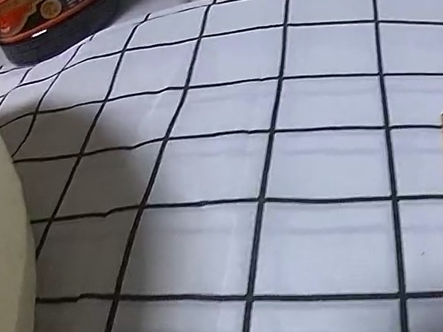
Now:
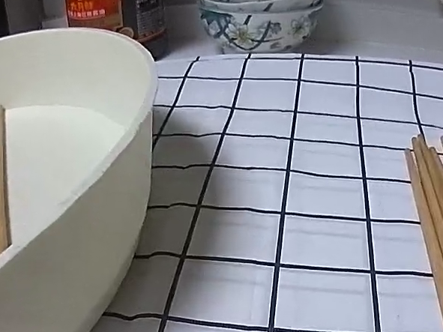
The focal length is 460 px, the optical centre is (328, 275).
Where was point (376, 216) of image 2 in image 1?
[414, 284]
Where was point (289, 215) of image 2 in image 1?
[258, 300]
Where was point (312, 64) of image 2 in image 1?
out of view
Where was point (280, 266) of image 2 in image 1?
out of view
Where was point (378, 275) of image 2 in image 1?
out of view
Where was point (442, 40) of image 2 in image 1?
out of view
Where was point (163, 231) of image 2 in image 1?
out of view
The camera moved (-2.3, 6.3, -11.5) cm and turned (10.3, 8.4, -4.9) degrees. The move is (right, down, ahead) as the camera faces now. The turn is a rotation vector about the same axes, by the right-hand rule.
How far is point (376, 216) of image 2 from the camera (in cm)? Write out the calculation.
In image 1: (414, 284)
Lens distortion: small
Without the rotation = (414, 284) rotated by (-10.3, -8.4, 4.9) degrees = (342, 372)
Disparity in y = 372 - 216 = 156 px
Pixels from centre = 372 - 275 = 97 px
Depth = (focal length * move down - pixels from centre * move ahead) / disparity = (460 * 6.3 - 97 * (-11.5)) / 156 = (2898 - (-1115.5)) / 156 = 4013.5 / 156 = 25.7 cm
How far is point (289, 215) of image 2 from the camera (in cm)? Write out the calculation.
In image 1: (258, 300)
Lens distortion: small
Without the rotation = (258, 300) rotated by (-10.3, -8.4, 4.9) degrees = (178, 378)
Disparity in y = 378 - 215 = 163 px
Pixels from centre = 378 - 275 = 103 px
Depth = (focal length * move down - pixels from centre * move ahead) / disparity = (460 * 6.3 - 103 * (-11.5)) / 163 = (2898 - (-1184.5)) / 163 = 4082.5 / 163 = 25.0 cm
